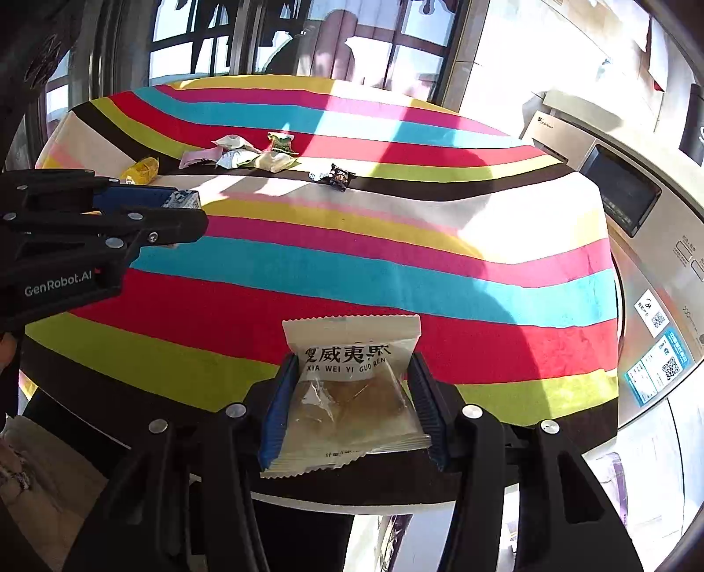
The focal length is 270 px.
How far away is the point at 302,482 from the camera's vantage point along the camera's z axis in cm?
12.7

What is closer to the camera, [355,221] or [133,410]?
[133,410]

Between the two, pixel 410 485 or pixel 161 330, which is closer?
pixel 410 485

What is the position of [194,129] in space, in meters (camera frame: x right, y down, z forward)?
(-0.321, -0.329, 0.405)

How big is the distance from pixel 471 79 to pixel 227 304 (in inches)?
25.96

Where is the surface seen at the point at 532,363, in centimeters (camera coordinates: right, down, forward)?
(17.4, 6.9, 21.5)

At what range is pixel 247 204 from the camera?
1.042ft

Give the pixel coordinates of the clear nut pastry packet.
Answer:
(349,390)

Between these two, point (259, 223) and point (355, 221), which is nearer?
point (259, 223)

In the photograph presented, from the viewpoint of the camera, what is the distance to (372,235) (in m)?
0.311

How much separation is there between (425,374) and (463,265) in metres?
0.241

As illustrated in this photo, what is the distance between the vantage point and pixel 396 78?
0.649 meters

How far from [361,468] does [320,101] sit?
59.0cm

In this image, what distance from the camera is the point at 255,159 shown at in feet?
1.330

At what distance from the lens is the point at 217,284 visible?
216mm

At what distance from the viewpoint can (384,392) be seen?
0.321 feet

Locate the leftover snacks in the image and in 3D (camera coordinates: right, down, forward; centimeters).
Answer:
[274, 161], at (-12.9, -21.4, 39.5)

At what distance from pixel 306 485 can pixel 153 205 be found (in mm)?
188

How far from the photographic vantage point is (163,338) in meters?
0.168
